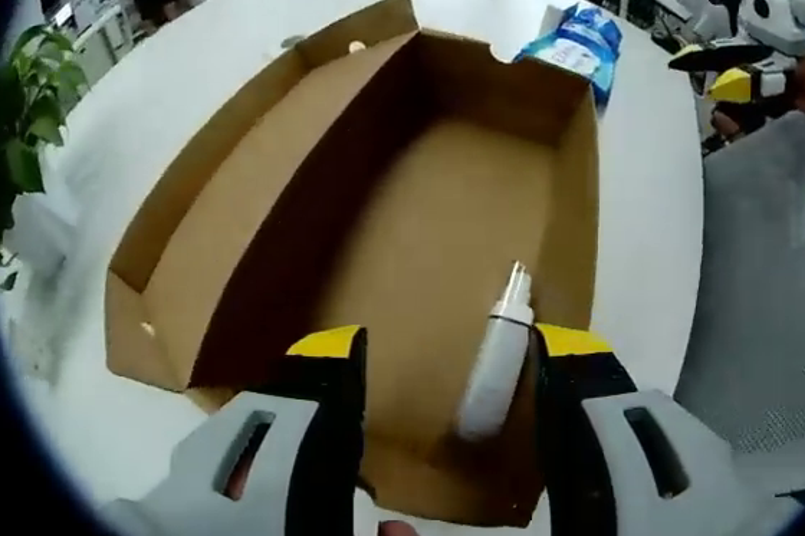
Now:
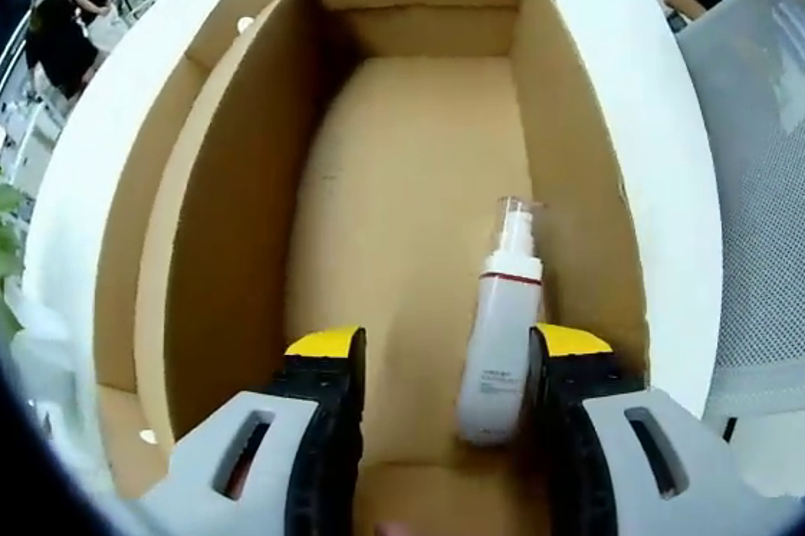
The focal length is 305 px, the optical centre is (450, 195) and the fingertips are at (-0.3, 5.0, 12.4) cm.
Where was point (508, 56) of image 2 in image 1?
[555, 150]
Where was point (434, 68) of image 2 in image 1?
[497, 139]
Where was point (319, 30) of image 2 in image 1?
[414, 76]
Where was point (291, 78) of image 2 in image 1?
[385, 111]
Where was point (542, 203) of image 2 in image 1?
[544, 274]
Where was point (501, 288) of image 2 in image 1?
[501, 328]
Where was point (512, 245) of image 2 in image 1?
[514, 296]
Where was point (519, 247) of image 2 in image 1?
[519, 299]
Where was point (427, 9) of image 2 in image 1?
[504, 91]
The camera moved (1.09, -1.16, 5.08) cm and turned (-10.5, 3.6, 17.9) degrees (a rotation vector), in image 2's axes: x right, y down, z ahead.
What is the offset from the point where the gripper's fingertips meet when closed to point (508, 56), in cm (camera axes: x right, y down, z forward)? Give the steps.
Match in image 1: (555, 150)
Lens distortion: small
Without the rotation = (555, 150) rotated by (10.5, -3.6, -17.9) degrees = (511, 64)
Disparity in y = 64 - 56 = 8 px, too small to triangulate
Depth ~ 22.6 cm
Right of the camera ~ 4.6 cm
Down from the camera ~ -11.3 cm
From the fingertips = (right, down, depth) - fingertips = (4.6, -11.3, 22.6) - (-0.3, 5.0, 12.4) = (4.9, -16.3, 10.2) cm
Between the fingers? no
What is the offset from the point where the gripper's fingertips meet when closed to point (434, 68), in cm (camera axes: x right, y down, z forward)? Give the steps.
Match in image 1: (497, 139)
Lens distortion: too large to triangulate
Depth ~ 22.0 cm
Right of the camera ~ -1.2 cm
Down from the camera ~ -9.8 cm
From the fingertips = (right, down, depth) - fingertips = (-1.2, -9.8, 22.0) - (-0.3, 5.0, 12.4) = (-0.9, -14.8, 9.6) cm
Between the fingers? no
